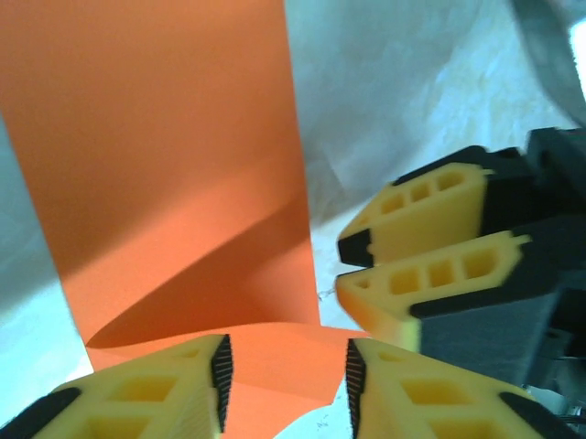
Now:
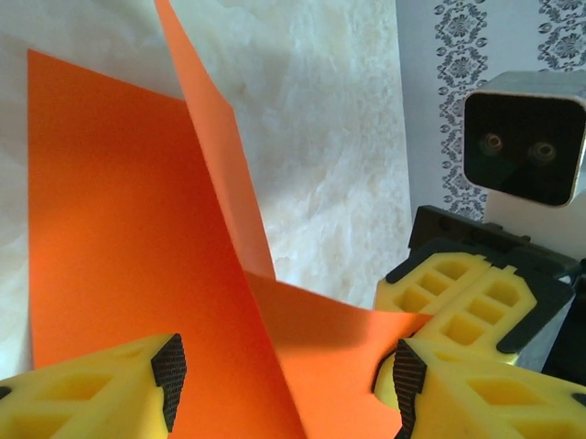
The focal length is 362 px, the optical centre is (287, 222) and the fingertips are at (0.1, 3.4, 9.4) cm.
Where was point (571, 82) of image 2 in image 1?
out of view
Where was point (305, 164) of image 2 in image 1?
[417, 45]
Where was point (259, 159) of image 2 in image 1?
[346, 54]
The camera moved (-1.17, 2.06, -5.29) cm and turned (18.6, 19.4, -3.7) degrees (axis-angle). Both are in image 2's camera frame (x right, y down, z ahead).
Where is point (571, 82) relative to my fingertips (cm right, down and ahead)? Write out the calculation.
Match in image 1: out of view, so can't triangulate
Estimated depth ~ 12.0 cm
Right of the camera ~ 9.6 cm
Down from the camera ~ -4.7 cm
Offset = (right, down, depth) - fingertips = (9.6, -4.7, 12.0) - (0.1, 3.4, 9.4) = (9.5, -8.1, 2.6) cm
Would closing now pinch that exact spot? no
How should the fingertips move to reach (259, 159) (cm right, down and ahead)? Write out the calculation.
Match in image 1: (346, 54)
Lens distortion: small
Without the rotation = (346, 54) rotated by (-18.6, -19.4, 3.7) degrees = (228, 183)
Disparity in x = 228 - 259 = -31 px
Pixels from centre = 228 - 287 = -59 px
Depth = (focal length * move right - pixels from centre * move ahead) / disparity = (362 * (-1.17) - (-59) * (-5.29)) / (-31) = (-423.54 - 312.11) / (-31) = -735.65 / (-31) = 23.7 cm
Right of the camera = (x - centre x) * depth / focal length = (259 - 287) * 23.7 / 362 = -1.8 cm
Down from the camera = (y - centre y) * depth / focal length = (159 - 222) * 23.7 / 362 = -4.1 cm
Offset = (right, down, depth) - fingertips = (-1.8, -4.1, 23.7) - (0.1, 3.4, 9.4) = (-1.9, -7.5, 14.3) cm
Would closing now pinch that exact spot? no
